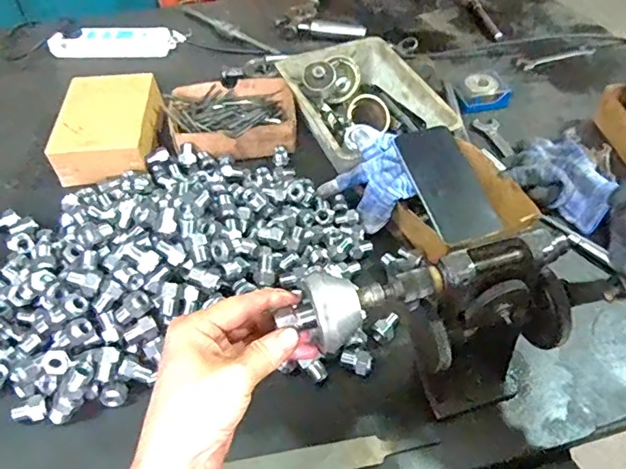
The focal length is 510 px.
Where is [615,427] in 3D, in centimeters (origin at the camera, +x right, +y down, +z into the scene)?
(27.4, 17.5, 45.9)

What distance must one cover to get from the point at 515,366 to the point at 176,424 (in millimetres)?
342

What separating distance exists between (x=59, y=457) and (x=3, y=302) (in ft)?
0.60

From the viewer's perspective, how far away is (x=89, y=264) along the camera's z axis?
0.48 meters

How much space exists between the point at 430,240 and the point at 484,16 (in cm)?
64.9

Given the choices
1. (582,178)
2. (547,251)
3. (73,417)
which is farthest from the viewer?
(582,178)

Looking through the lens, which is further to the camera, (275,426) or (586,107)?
(586,107)

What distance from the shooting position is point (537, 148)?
2.166 feet

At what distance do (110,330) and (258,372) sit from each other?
22.6 centimetres

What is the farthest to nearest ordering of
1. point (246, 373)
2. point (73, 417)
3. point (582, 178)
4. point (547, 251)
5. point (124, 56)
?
point (124, 56), point (582, 178), point (73, 417), point (547, 251), point (246, 373)

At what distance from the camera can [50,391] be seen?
0.46 meters

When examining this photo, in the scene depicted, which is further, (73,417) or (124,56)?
(124,56)

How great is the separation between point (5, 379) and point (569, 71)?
91.2cm

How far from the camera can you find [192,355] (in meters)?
0.29

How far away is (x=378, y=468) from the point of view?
42.7 cm

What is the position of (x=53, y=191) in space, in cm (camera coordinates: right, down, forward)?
(-34.3, -5.7, 66.8)

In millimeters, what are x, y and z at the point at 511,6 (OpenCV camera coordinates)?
(394, -452, 1003)

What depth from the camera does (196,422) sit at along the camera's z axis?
0.917ft

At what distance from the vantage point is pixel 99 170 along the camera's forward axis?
0.66m

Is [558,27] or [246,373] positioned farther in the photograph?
[558,27]

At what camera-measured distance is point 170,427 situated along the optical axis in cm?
27.7

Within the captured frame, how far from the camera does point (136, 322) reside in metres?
0.46

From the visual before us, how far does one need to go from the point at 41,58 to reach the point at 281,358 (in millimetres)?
813
